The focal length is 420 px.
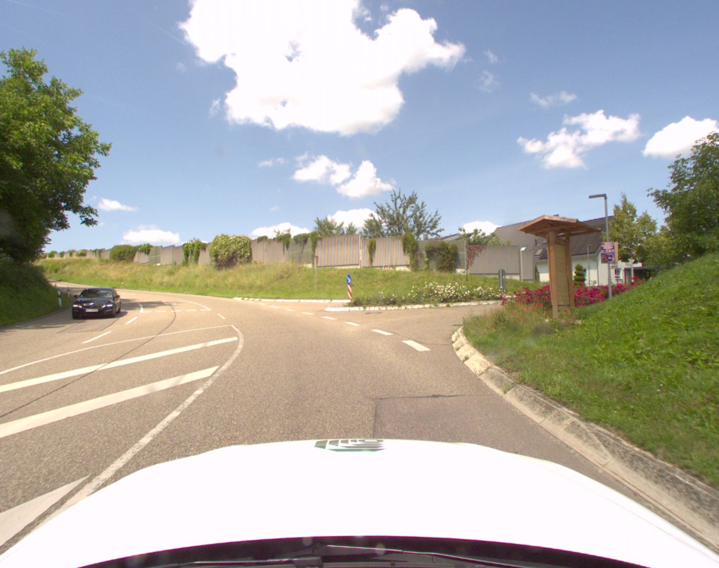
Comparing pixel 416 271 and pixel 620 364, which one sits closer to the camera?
pixel 620 364

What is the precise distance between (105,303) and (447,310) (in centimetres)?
1639

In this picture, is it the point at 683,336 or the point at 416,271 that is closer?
the point at 683,336

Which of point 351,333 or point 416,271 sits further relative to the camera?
point 416,271

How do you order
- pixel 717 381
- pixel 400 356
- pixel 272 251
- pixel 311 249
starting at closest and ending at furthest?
pixel 717 381 → pixel 400 356 → pixel 311 249 → pixel 272 251

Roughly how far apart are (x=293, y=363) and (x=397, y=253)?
31.8 m

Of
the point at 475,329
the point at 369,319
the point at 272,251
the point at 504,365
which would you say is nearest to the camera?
the point at 504,365

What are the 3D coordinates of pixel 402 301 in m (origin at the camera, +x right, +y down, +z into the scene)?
(2.20, 0.90, 22.51)

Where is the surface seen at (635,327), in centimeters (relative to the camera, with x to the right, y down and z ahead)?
(441, 69, 699)

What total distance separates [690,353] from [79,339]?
14476 mm

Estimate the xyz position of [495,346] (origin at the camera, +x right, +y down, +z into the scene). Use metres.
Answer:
(2.33, 1.08, 7.46)

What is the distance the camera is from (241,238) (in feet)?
174

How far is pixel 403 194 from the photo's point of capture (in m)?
44.3

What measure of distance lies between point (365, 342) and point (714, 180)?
63.0 ft

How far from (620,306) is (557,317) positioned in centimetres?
129

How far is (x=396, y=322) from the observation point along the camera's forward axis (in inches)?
608

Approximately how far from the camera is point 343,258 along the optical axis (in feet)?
135

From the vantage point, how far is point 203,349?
9.80 m

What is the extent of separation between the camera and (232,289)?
1750 inches

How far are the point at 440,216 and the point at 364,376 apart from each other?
128 feet

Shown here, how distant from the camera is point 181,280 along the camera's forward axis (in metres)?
57.9

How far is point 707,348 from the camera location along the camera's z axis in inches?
214

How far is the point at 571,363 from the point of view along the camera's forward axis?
19.4ft
